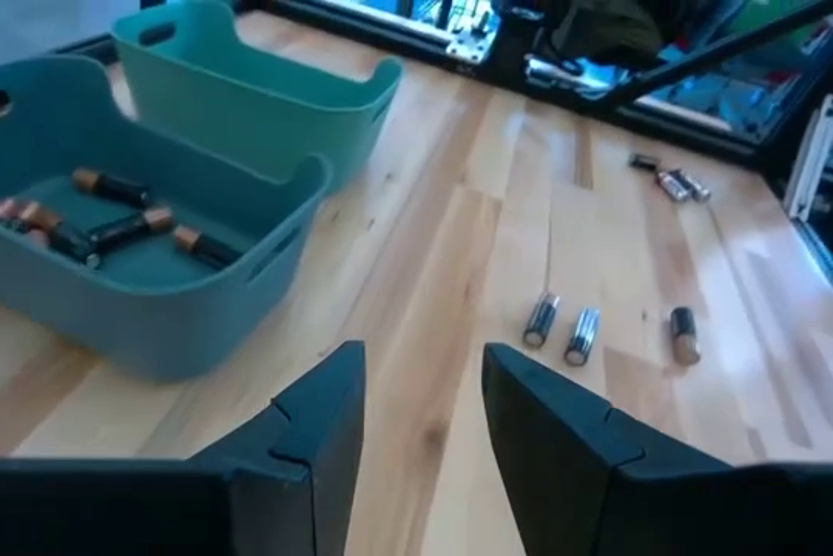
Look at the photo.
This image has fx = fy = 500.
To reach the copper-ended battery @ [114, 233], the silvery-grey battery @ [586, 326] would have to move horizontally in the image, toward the left.
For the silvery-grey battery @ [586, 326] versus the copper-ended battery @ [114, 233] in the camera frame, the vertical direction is down.
